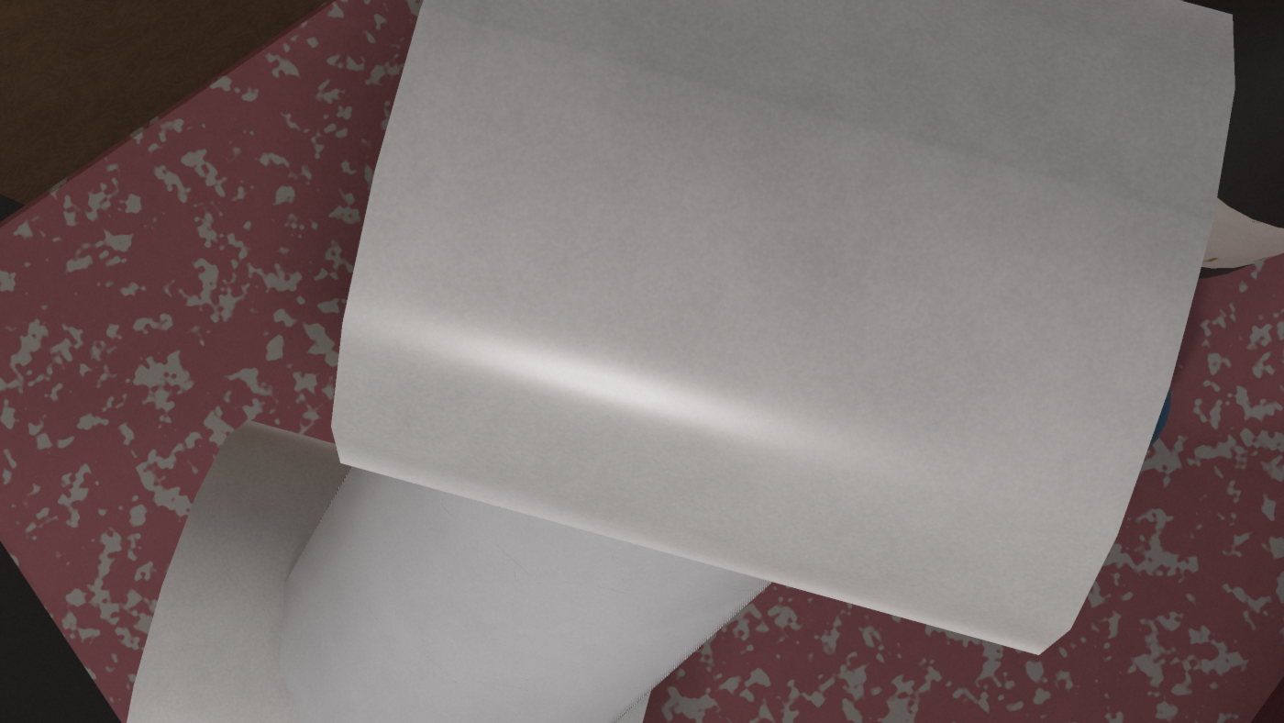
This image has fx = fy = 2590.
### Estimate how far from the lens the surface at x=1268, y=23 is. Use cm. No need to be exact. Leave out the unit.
59

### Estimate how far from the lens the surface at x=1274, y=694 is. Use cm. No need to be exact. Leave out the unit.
79

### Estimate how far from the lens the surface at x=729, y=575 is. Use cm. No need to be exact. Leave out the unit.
44

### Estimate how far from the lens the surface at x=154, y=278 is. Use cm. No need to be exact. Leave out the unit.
80

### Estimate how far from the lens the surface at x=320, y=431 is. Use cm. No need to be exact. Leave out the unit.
80

